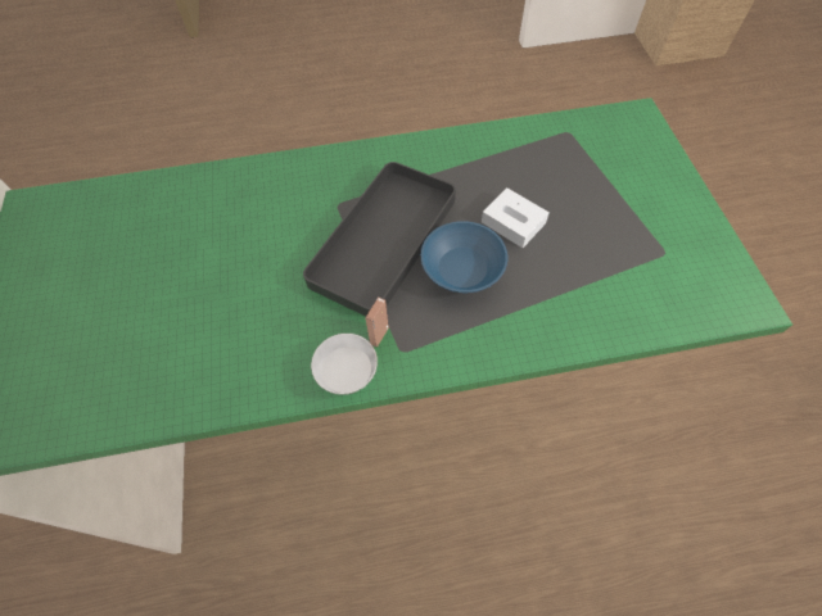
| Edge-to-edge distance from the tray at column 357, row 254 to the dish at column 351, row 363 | 47 millimeters |
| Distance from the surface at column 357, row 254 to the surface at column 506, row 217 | 261 millimeters |
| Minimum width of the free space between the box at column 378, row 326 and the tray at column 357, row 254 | 16 millimeters |
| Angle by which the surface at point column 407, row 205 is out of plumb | 90 degrees |
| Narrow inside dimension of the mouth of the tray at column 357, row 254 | 136 millimeters |
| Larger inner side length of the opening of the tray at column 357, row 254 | 286 millimeters |
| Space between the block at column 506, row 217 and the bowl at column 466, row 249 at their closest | 30 millimeters |
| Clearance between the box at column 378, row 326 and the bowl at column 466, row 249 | 95 millimeters |
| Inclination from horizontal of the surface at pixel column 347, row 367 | 0 degrees |
